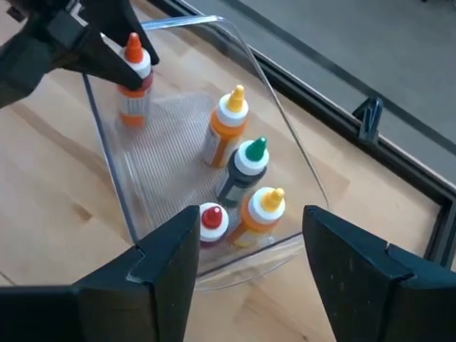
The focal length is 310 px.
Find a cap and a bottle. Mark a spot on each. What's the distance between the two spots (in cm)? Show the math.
Cap: at (272, 199), depth ≈ 23.8 cm
Bottle: at (227, 119), depth ≈ 28.0 cm
Offset in the image plane ≈ 7.6 cm
Depth offset = 28.0 - 23.8 = 4.2 cm
Distance = √(offset in the image plane² + depth offset²) = √(7.6² + 4.2²) = 8.7 cm
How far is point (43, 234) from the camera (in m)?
0.295
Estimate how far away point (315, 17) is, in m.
1.845
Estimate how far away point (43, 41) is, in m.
0.205
